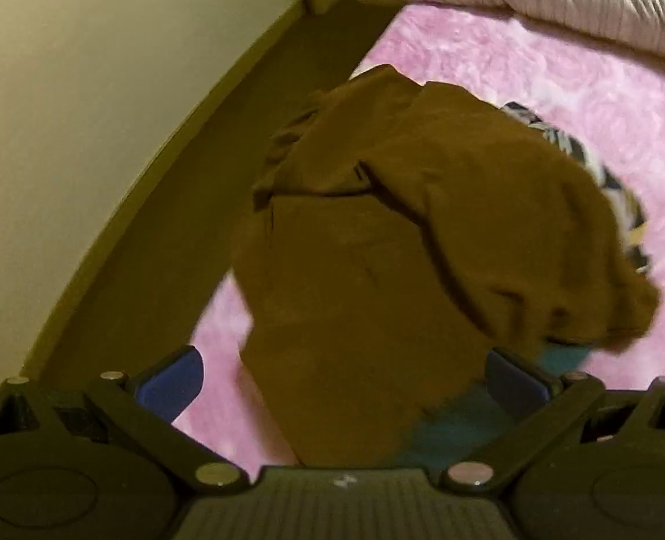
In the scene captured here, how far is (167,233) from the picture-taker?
4.098 feet

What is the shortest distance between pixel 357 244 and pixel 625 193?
279mm

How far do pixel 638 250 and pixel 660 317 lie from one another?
2.99 inches

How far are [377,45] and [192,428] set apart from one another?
1.818ft

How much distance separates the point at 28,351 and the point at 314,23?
162.7 centimetres

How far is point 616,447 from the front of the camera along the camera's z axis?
2.34 inches

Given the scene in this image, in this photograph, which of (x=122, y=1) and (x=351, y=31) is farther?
(x=351, y=31)

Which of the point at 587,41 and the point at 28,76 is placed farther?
the point at 28,76

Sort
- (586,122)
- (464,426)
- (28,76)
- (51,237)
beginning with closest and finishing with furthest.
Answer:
(464,426)
(586,122)
(28,76)
(51,237)

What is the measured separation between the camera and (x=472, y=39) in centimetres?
56.1

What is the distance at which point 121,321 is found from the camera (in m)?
1.144

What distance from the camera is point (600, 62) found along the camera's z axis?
52.1 cm

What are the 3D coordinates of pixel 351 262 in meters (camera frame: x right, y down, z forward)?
(0.015, -0.006, 0.355)

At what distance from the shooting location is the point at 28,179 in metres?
0.910

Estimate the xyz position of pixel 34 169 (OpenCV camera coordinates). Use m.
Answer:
(-0.794, -0.254, 0.919)

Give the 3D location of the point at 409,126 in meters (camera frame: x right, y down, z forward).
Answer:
(0.074, -0.139, 0.396)

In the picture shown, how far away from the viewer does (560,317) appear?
1.020ft

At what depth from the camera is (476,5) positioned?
59.0cm

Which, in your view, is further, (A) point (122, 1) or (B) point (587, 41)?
(A) point (122, 1)

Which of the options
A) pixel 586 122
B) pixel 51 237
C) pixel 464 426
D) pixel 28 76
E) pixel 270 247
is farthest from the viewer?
pixel 51 237

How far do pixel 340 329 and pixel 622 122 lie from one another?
0.486 metres

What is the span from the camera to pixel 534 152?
13.30 inches

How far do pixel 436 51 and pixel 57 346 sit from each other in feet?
4.290
